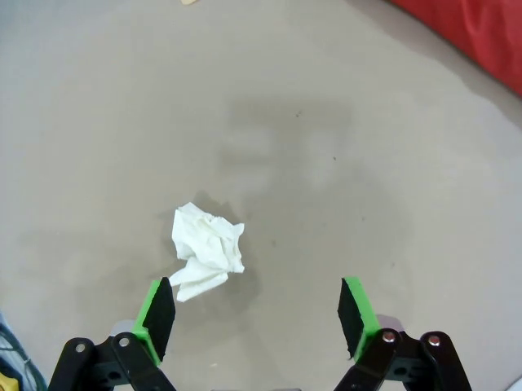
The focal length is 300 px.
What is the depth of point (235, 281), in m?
0.205
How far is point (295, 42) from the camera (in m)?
0.181
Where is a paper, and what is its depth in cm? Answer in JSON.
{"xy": [205, 239], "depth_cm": 17.8}
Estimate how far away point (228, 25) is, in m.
0.180
